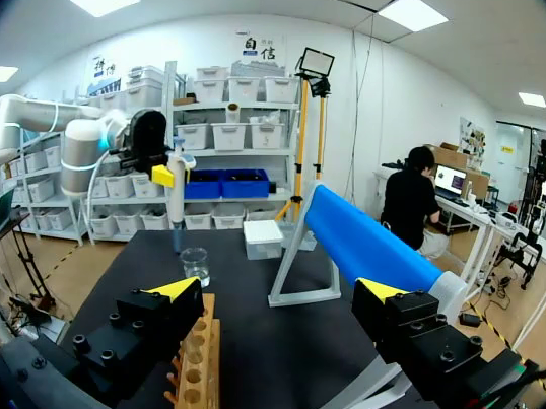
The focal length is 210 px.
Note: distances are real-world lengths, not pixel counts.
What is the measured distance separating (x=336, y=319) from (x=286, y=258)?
0.17m

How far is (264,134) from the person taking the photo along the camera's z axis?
176.1 cm

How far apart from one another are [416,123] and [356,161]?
4.083 feet

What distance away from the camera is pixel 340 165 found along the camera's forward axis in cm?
251.5

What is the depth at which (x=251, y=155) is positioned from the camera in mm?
2364

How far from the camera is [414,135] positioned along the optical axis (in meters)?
2.54

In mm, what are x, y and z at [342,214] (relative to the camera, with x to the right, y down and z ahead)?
(85, 12, 254)

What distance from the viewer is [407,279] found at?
134 mm

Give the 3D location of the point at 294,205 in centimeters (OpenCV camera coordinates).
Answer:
(20.2, 0.9, 198.5)

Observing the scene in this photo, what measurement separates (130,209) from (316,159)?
2.25 meters

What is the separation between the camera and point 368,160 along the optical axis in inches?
100.86

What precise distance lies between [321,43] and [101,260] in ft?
11.27

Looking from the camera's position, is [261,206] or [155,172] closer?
[155,172]

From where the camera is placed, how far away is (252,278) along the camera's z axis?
20.54 inches

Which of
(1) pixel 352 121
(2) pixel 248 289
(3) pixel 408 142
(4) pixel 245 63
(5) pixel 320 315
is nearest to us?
(5) pixel 320 315

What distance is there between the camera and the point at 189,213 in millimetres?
2059

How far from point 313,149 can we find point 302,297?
84.24 inches

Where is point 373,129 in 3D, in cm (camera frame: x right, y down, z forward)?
(130.0, -97.7, 243.6)

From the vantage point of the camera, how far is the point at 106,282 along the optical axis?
0.42 metres

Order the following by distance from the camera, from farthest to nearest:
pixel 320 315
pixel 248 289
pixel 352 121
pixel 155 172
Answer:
pixel 352 121 > pixel 248 289 > pixel 320 315 > pixel 155 172

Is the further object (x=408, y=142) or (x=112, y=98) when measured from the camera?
(x=408, y=142)

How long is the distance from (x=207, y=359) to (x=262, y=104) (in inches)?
71.31

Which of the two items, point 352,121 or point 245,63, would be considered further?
point 352,121
